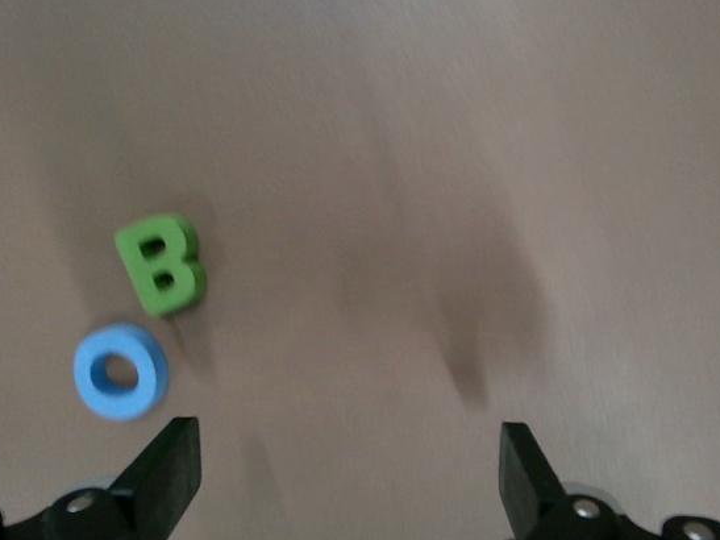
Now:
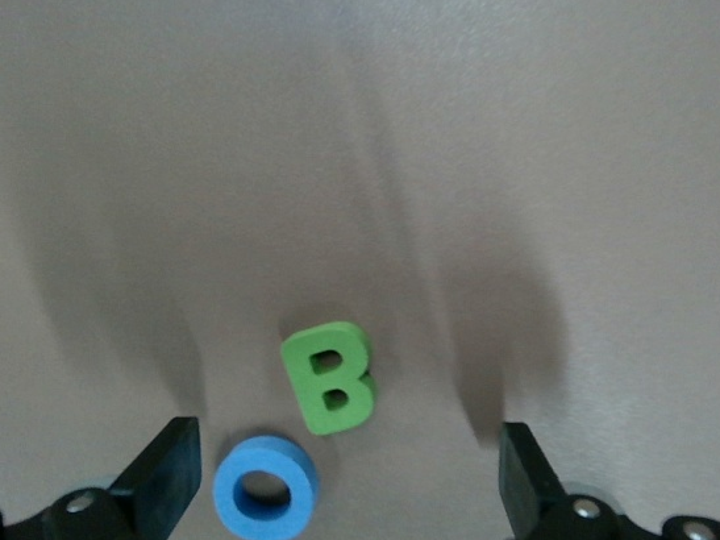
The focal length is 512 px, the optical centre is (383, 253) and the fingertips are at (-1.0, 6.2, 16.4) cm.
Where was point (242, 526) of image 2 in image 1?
[96, 400]
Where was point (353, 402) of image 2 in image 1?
[178, 283]
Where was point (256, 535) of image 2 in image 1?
[107, 409]
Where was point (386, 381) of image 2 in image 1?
[219, 269]
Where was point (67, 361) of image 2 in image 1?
out of view
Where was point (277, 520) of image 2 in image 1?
[126, 397]
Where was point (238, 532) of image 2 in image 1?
[92, 406]
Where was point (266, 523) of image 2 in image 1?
[117, 399]
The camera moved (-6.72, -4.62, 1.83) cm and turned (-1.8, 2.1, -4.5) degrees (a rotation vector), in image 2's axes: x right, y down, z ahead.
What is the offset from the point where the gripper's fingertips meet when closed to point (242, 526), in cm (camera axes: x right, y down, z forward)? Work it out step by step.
Same point in image 1: (96, 400)
Lens distortion: small
Corrected for the turn = (96, 400) rotated by (1.8, -2.1, 4.5) degrees = (63, 362)
Parallax in x = 63 - 242 = -179 px
Pixels from centre = 63 - 383 = -320 px
Depth = (focal length × move right - pixels from centre × move ahead) / parallax = (512 × (-6.72) - (-320) × 1.83) / (-179) = (-3440.64 - (-585.6)) / (-179) = -2855.04 / (-179) = 15.9 cm
Right of the camera = (x - centre x) × depth / focal length = (242 - 383) × 15.9 / 512 = -4.4 cm
Down from the camera = (y - centre y) × depth / focal length = (526 - 253) × 15.9 / 512 = 8.5 cm
Offset = (right, down, depth) - fingertips = (-4.4, 8.5, 15.9) - (-1.0, 6.2, 16.4) = (-3.4, 2.3, -0.5) cm
If I closed now, would that point be between the fingertips? no
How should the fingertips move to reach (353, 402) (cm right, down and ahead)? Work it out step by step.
Same point in image 1: (178, 283)
Lens distortion: small
Corrected for the turn = (178, 283) rotated by (1.8, -2.1, 4.5) degrees = (155, 250)
Parallax in x = 155 - 353 = -198 px
Pixels from centre = 155 - 383 = -228 px
Depth = (focal length × move right - pixels from centre × move ahead) / parallax = (512 × (-6.72) - (-228) × 1.83) / (-198) = (-3440.64 - (-417.24)) / (-198) = -3023.4 / (-198) = 15.3 cm
Right of the camera = (x - centre x) × depth / focal length = (353 - 383) × 15.3 / 512 = -0.9 cm
Down from the camera = (y - centre y) × depth / focal length = (402 - 253) × 15.3 / 512 = 4.5 cm
Offset = (right, down, depth) - fingertips = (-0.9, 4.5, 15.3) - (-1.0, 6.2, 16.4) = (0.1, -1.7, -1.1) cm
If I closed now, would that point be between the fingertips? no
